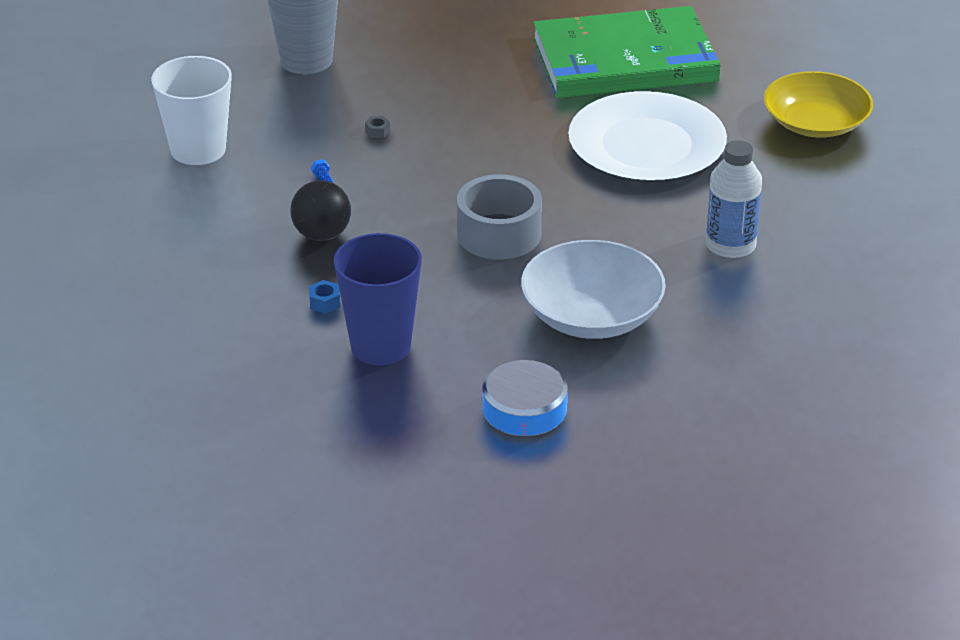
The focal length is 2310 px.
Operator: Tell me how far into the scene the cup located at <379, 295> sits, measured from the camera. Measure in metres. No need to be exact. Return JSON.
Robot: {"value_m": 2.3}
Operator: Which lies at the greater depth: the can located at <524, 398> or the plate located at <647, 135>? Return JSON.
Robot: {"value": "plate"}
Operator: Which is the far one, the point at <177, 355> or the point at <835, 80>? Return JSON.
Robot: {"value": "point at <835, 80>"}
Operator: depth from camera for the point at <272, 325>
Measure in metres. No need to be exact. Return JSON.
Robot: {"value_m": 2.4}
Operator: What's the camera depth reading for the point at <149, 181>? Measure in metres. No need to be exact. Return JSON.
Robot: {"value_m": 2.6}
Operator: Is the point at <55, 122> nearer than 2m to the camera or not? Return JSON.
Robot: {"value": false}
Operator: How far into the scene is the point at <463, 432>, counting from the camera? Measure in metres. No need to be exact. Return JSON.
Robot: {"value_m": 2.3}
